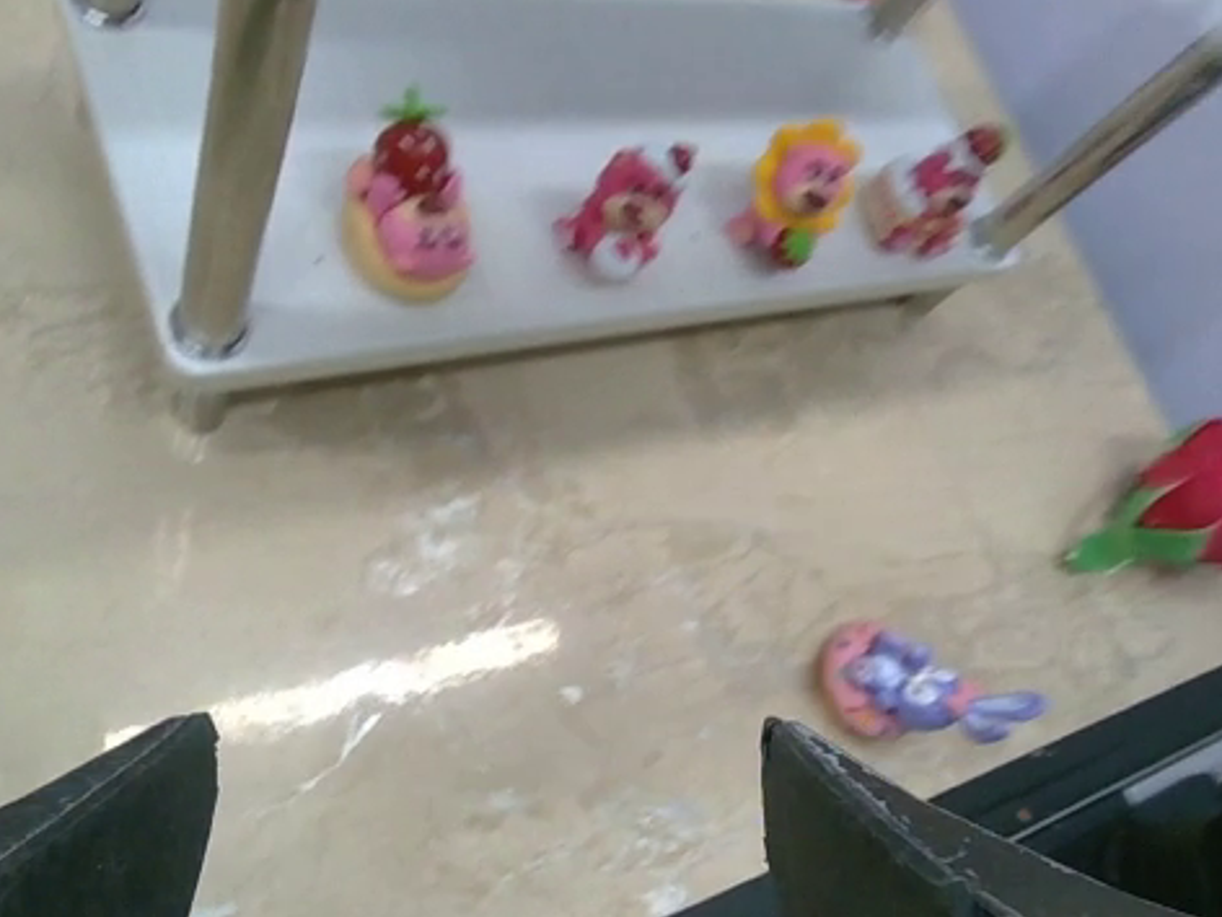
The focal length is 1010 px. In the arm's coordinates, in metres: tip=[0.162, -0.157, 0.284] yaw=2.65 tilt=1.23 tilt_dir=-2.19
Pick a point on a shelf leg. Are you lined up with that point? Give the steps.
Shelf leg: pixel (260, 104)
Spot straight below the gripper: (260, 883)
Gap right in the picture ≈ -0.042 m
Gap up in the picture ≈ 0.192 m
Picture right, in the arm's axes = (cos(yaw), sin(yaw)) = (cos(2.65), sin(2.65)) = (-0.882, 0.472)
Picture up, in the arm's axes = (-sin(yaw), cos(yaw)) = (-0.472, -0.882)
Move = gap right × picture right + gap up × picture up = -0.042 × (-0.882, 0.472) + 0.192 × (-0.472, -0.882) = (-0.054, -0.189) m
New position = tip + move = (0.162, -0.157) + (-0.054, -0.189) = (0.108, -0.346) m
Distance to move = √((-0.054)² + (-0.189)²) = 0.197 m
Lined up (within 0.02 m)? 0.197 ≥ 0.02, so no
